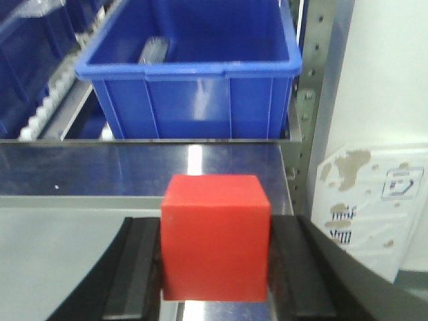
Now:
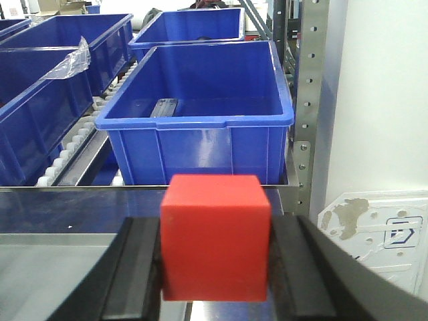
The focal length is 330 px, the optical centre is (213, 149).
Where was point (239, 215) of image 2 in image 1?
moved
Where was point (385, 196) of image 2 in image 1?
[388, 148]
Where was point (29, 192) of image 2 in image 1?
[12, 147]
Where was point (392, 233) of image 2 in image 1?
[392, 185]
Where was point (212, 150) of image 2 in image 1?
[208, 102]
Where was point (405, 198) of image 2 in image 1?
[409, 150]
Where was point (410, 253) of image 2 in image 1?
[408, 204]
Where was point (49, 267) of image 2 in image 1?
[34, 232]
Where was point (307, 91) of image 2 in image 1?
[316, 32]
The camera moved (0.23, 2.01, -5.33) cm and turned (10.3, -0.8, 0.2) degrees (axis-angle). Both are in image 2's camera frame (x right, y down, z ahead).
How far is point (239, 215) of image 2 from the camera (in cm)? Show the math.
Same point in image 1: it moved, so can't triangulate
Estimated depth: about 9.6 cm
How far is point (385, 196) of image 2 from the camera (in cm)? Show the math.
Same point in image 1: (388, 148)
Lens distortion: small
Corrected for the turn = (388, 148) rotated by (-10.3, 0.8, -0.2) degrees = (397, 208)
Parallax in x = 397 - 385 = 12 px
Pixels from centre = 397 - 213 = 184 px
Depth = (focal length * move right - pixels from centre * move ahead) / parallax = (330 * 0.23 - 184 * (-5.33)) / 12 = (75.9 - (-980.72)) / 12 = 1056.62 / 12 = 88.1 cm
